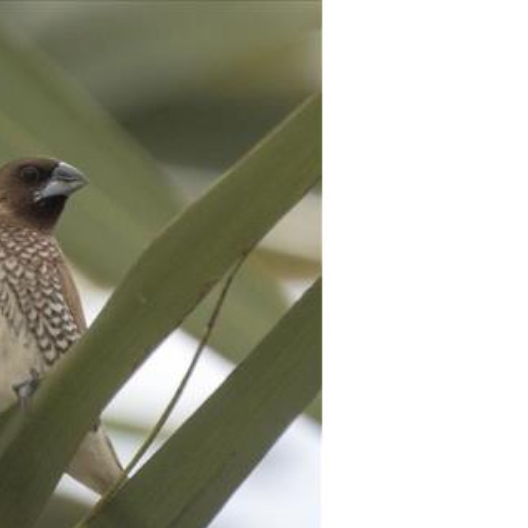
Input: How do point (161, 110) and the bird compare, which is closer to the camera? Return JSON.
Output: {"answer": "point (161, 110)"}
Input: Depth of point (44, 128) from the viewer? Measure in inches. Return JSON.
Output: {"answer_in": 18.9}
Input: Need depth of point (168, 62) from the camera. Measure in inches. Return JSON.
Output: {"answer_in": 19.9}
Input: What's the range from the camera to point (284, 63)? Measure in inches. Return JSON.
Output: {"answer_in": 20.2}
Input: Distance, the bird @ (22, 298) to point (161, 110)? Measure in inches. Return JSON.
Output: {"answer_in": 3.9}
